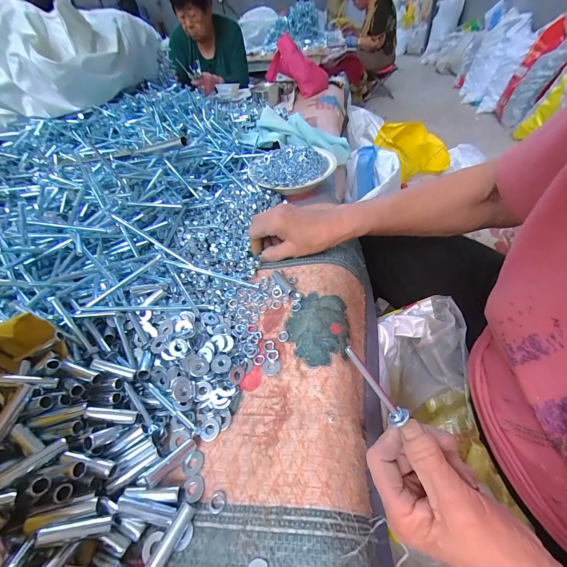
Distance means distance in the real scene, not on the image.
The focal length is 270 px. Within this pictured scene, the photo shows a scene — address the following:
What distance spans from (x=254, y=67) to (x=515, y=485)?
102.38 inches

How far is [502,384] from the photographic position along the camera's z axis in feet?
0.897

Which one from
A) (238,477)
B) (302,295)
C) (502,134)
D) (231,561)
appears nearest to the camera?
(231,561)

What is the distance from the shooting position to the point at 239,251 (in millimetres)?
419

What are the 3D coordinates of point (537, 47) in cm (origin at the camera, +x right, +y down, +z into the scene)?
(142.5, -132.1, 152.5)

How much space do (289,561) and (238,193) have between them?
1.564 feet

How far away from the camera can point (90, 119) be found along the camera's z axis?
0.690 metres

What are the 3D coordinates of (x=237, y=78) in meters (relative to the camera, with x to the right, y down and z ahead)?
(-0.263, -1.161, 1.539)

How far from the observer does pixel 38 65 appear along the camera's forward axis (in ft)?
1.904

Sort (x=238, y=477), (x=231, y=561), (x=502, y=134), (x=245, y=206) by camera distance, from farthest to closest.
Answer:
(x=502, y=134)
(x=245, y=206)
(x=238, y=477)
(x=231, y=561)

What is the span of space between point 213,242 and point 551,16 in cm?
237.3

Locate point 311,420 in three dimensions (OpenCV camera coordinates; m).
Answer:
(0.024, 0.121, 0.239)

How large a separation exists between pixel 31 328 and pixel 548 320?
448 millimetres

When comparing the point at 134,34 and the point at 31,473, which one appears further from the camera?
the point at 134,34

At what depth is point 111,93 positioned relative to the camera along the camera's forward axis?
2.336 feet

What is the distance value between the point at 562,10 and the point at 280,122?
6.285 feet

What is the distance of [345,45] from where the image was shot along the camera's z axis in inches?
85.50

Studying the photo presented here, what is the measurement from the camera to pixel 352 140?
4.161ft

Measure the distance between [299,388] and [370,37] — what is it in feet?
9.144

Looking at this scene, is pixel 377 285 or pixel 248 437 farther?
pixel 377 285

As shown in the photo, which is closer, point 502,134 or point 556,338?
point 556,338

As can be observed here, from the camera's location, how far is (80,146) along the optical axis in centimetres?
66.7

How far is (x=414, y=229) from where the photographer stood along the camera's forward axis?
368 mm
